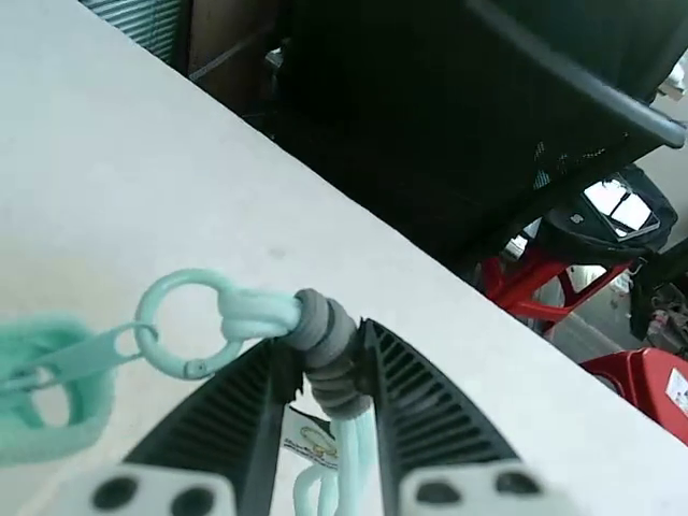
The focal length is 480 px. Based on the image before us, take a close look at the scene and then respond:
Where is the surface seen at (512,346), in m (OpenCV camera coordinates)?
(0.141, 0.079, 0.435)

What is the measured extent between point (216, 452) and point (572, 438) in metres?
0.395

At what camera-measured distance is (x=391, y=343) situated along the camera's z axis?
0.121 metres

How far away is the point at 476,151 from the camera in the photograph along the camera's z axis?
0.630 metres

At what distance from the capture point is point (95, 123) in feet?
1.292

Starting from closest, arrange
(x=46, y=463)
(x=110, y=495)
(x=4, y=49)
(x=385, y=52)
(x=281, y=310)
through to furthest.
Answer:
(x=110, y=495) < (x=281, y=310) < (x=46, y=463) < (x=4, y=49) < (x=385, y=52)

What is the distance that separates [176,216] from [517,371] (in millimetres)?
309

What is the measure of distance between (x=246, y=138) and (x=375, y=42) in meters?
0.194

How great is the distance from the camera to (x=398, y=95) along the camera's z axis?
582mm

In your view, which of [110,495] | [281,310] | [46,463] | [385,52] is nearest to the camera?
[110,495]

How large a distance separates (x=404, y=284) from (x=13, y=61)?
1.238 ft

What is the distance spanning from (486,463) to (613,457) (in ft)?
1.326

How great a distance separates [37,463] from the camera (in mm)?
250

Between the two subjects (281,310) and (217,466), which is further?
(281,310)

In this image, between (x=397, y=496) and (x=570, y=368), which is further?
(x=570, y=368)

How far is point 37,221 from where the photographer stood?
1.059ft

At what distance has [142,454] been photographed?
3.33 inches

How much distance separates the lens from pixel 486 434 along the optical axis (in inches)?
3.56

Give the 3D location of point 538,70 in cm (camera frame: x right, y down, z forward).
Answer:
(19.0, -19.5, 50.6)

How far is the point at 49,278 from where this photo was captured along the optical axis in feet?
0.996

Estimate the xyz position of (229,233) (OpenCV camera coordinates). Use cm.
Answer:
(-9.8, -1.9, 38.0)

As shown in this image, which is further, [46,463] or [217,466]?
[46,463]

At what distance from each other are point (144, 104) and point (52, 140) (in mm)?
86
